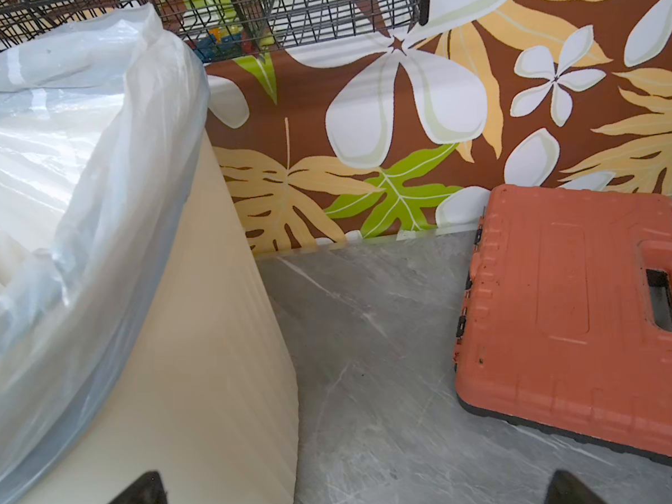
If you push the orange-red tool case at pixel column 581, row 321 toward the centre of the photo, on which side of it are you, right or left?
(a) right
(b) left
(a)
Rotate the picture 90 degrees clockwise: which edge, top or bottom, is the orange-red tool case at pixel column 581, row 321 now closer to?
(a) bottom
(b) top
(a)
